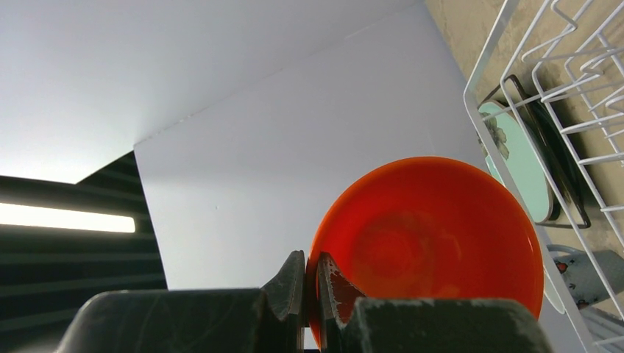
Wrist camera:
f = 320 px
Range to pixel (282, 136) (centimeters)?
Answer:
84.0
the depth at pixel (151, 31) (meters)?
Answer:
0.606
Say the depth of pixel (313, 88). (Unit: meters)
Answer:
0.832
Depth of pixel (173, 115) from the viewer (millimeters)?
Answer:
886
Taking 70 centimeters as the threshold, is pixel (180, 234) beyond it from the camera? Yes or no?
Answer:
yes
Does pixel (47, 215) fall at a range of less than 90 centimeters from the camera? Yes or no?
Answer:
no
